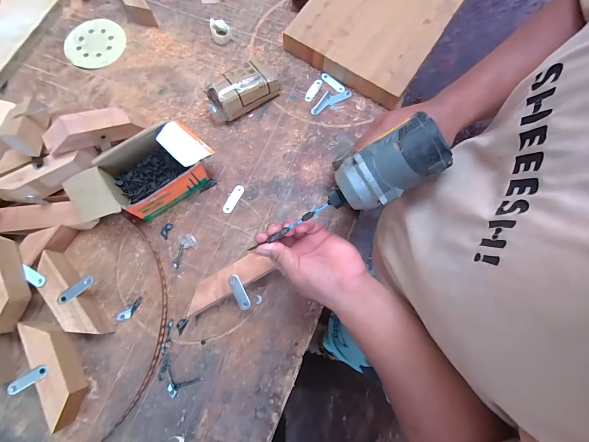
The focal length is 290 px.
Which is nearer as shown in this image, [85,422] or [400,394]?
[400,394]

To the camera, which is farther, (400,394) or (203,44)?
(203,44)

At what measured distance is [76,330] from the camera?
0.428 metres

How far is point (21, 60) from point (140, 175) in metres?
0.388

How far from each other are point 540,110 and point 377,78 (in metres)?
0.378

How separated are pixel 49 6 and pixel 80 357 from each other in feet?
2.279

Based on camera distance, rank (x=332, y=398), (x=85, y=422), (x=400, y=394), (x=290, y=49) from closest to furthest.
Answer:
1. (x=400, y=394)
2. (x=85, y=422)
3. (x=290, y=49)
4. (x=332, y=398)

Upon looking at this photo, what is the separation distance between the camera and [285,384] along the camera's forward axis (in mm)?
446

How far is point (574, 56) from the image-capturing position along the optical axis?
193mm

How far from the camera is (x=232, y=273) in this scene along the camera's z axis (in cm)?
44.7

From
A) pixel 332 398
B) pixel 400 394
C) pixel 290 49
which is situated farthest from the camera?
pixel 332 398

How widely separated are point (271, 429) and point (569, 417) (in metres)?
0.394

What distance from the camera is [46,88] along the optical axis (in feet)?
1.893

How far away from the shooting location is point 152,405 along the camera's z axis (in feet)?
1.432

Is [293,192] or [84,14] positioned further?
[84,14]

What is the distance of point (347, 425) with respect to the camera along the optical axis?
1175 mm

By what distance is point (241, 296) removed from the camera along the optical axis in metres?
0.439

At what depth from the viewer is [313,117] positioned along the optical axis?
561 millimetres

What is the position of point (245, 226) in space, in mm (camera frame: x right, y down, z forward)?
(-85, 9, 511)

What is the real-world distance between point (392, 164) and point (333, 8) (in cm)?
47.4

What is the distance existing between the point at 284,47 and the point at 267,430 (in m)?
0.678

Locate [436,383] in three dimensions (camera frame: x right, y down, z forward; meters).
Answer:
(0.134, 0.153, 0.278)

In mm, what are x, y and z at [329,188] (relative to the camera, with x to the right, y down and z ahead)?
(63, -59, 530)
